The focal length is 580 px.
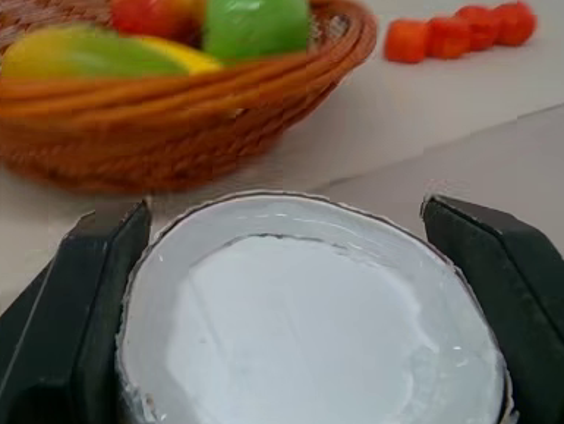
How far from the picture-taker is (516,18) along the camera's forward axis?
50.5 centimetres

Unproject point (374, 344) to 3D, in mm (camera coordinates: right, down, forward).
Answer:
(11, 16, 74)

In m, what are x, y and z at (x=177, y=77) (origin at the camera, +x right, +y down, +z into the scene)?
(-0.043, -0.056, 0.233)

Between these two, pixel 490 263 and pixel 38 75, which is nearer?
pixel 490 263

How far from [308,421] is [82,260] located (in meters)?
0.033

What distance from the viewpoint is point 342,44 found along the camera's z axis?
0.294 m

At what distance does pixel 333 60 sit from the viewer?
0.906 ft

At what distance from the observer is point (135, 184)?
0.949ft

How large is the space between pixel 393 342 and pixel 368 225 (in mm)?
20

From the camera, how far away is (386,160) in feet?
1.131

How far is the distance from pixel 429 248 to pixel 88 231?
4.7cm

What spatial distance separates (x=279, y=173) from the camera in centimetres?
32.5

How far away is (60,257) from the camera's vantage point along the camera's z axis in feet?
0.236

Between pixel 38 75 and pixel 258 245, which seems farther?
pixel 38 75

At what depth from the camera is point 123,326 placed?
7.0cm

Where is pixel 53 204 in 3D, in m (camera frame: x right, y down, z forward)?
(-0.118, -0.004, 0.291)

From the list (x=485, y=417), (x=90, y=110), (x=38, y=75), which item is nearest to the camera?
(x=485, y=417)

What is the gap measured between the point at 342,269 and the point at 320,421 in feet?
0.074

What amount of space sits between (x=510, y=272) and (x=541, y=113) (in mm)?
381

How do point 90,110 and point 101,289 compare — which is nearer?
point 101,289

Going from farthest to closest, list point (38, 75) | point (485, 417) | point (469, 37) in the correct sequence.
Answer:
1. point (469, 37)
2. point (38, 75)
3. point (485, 417)

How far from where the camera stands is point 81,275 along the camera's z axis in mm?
69

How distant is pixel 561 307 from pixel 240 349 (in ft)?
0.123
